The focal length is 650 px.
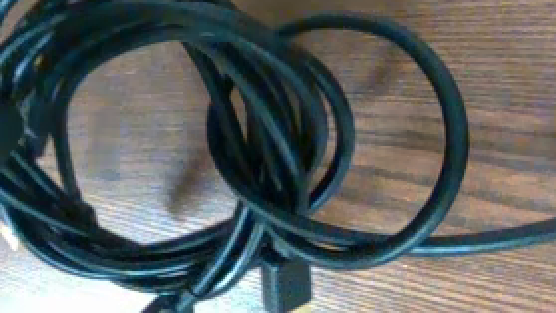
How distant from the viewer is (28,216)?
0.210 metres

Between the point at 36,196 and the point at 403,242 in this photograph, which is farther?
the point at 36,196

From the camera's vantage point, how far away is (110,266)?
21.0 cm

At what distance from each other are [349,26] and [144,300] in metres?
0.148

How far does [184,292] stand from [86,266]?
3.4cm

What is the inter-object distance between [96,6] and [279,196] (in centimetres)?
7.7

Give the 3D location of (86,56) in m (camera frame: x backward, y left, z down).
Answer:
(-0.190, 0.058, -0.030)

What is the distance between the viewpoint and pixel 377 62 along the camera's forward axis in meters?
0.227

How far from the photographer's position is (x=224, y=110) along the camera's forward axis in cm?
19.6

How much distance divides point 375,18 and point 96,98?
138 mm

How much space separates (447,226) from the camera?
0.718ft

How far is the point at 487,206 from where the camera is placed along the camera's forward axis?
21.2 cm

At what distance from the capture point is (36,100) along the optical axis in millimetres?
199

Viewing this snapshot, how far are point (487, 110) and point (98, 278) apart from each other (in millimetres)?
136

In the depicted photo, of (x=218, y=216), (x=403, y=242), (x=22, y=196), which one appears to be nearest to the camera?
(x=403, y=242)

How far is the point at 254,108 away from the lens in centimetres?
18.7

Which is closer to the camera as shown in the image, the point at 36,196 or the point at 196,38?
the point at 196,38

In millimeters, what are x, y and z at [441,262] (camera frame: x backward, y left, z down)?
(-220, -51, 34)

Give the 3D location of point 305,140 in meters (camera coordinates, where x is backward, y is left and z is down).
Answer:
(-0.196, -0.007, -0.005)

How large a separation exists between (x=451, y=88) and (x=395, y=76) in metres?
0.033

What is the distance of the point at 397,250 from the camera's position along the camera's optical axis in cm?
17.9

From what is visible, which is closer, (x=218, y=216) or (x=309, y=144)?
(x=309, y=144)

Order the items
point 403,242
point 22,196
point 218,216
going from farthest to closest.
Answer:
point 218,216, point 22,196, point 403,242
